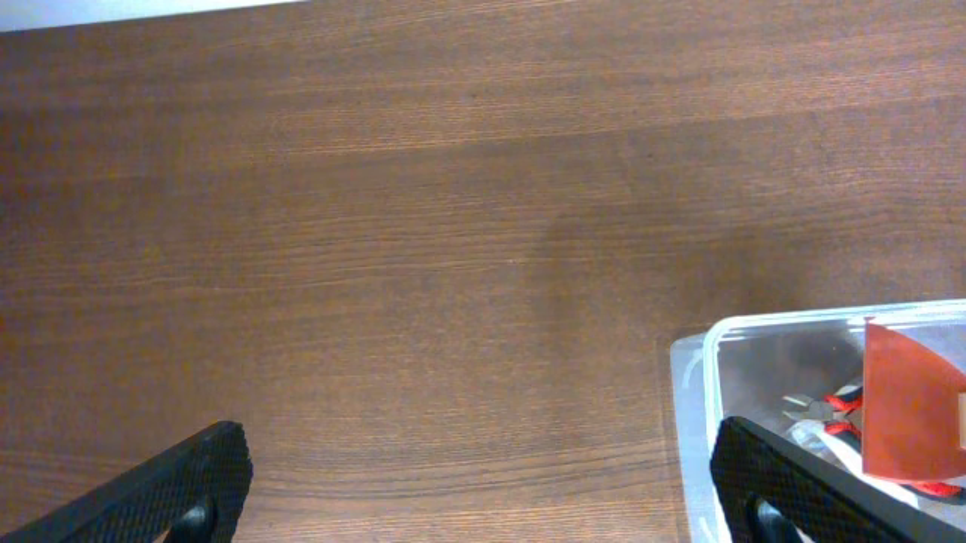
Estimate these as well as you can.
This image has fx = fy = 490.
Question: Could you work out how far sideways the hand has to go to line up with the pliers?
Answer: 238 mm to the right

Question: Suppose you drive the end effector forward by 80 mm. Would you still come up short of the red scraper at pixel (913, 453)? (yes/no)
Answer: yes

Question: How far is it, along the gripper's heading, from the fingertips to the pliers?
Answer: 191 mm

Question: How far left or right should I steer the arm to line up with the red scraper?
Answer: 261 mm to the right

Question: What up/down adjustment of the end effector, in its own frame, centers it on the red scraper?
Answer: 156 mm down

